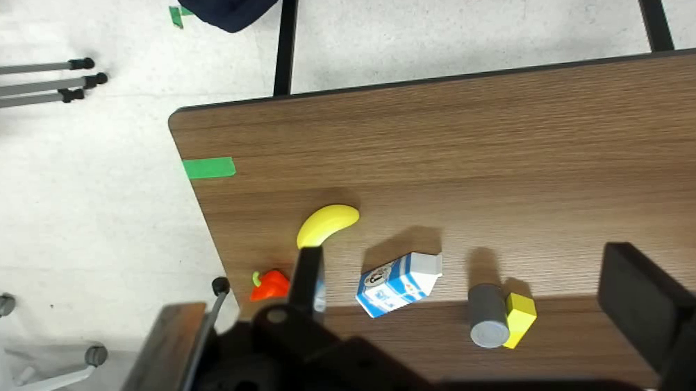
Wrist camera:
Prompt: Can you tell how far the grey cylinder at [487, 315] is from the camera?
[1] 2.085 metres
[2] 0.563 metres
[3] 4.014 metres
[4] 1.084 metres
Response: 2

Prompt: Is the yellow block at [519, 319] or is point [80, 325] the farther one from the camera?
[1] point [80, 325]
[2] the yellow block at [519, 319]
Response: 1

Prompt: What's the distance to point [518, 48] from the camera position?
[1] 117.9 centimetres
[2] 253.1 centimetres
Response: 1

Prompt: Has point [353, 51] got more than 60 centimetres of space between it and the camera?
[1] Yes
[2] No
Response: 1

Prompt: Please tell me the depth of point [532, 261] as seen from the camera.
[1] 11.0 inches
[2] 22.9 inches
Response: 2

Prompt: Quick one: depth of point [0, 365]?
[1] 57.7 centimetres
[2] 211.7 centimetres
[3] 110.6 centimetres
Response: 2

